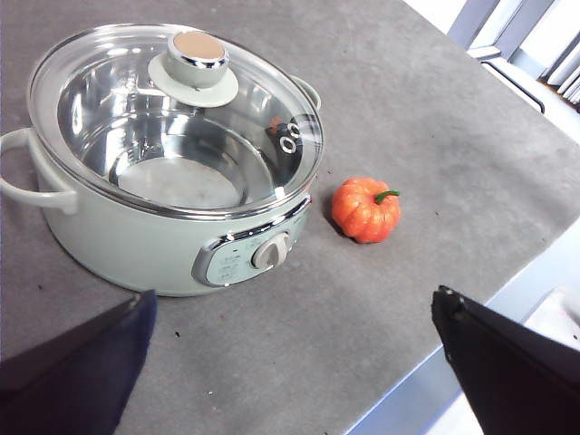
Q1. Length of the lid @ (177,117)? Roughly is fine. Answer in a sentence.
A1. Physically, the lid @ (177,117) is about 0.23 m in length.

Q2. dist the lid @ (177,117) to the pot @ (135,246)? Roughly is fine. Answer in a sentence.
A2. The lid @ (177,117) and the pot @ (135,246) sit about 0.20 m from each other.

Q3. What's the depth to the lid @ (177,117)? Roughly is fine. Answer in a sentence.
A3. The lid @ (177,117) sits 0.45 m from the camera.

